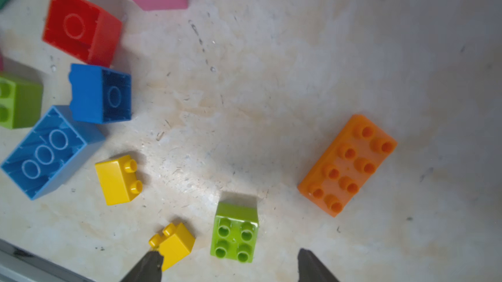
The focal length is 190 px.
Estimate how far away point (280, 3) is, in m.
0.125
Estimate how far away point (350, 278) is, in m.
0.159
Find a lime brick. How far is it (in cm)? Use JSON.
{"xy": [234, 232], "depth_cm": 13.7}
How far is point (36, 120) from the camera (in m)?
0.151
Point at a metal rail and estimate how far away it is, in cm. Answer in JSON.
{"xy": [1, 275], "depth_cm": 18.5}
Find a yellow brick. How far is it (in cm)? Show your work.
Pixel: (173, 244)
Opposite edges: (162, 231), (181, 258)
Apparent size = sqrt((181 - 162)^2 + (258 - 231)^2) = 33 px
Real size: about 2.4 cm
Depth = focal length * real size / apparent size = 190 * 2.4 / 33 = 13.8 cm
